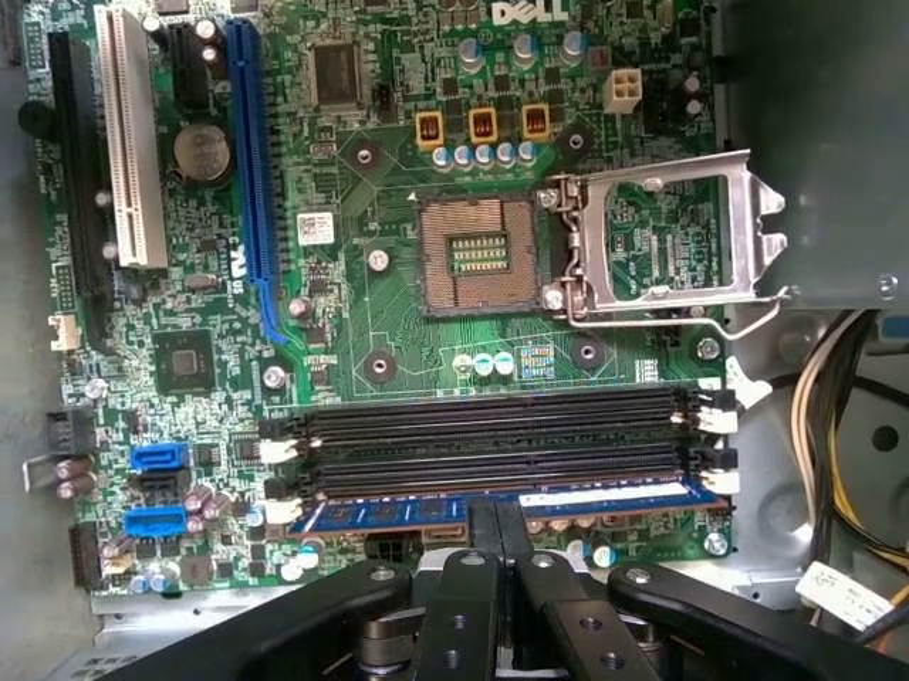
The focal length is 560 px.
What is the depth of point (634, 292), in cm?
20.1
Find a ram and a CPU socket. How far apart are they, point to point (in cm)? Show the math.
Ram: pixel (385, 512), depth ≈ 18.9 cm
CPU socket: pixel (483, 256), depth ≈ 20.0 cm
Offset in the image plane ≈ 9.5 cm
Depth offset = 20.0 − 18.9 = 1.1 cm
Total distance = √(offset in the image plane² + depth offset²) = √(9.5² + 1.1²) = 9.6 cm
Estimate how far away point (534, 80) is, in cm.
19.7
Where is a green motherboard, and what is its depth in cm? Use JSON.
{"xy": [385, 304], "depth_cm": 20.3}
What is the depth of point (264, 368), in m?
0.206
